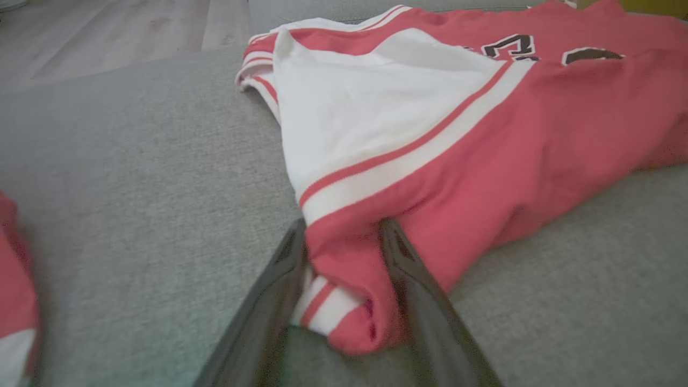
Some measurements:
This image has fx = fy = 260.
Of pixel column 371, row 372 and pixel column 386, row 122, the one farther from the camera is pixel column 386, row 122.
The depth of pixel column 492, row 99 is thirteen centimetres.
The photo places pixel column 379, row 107 at a depth of thirteen centimetres.
The camera sees pixel column 54, row 207 at a depth of ten centimetres.
Measured point to point, pixel column 54, row 207 and pixel column 631, row 301 are twenty-two centimetres apart.
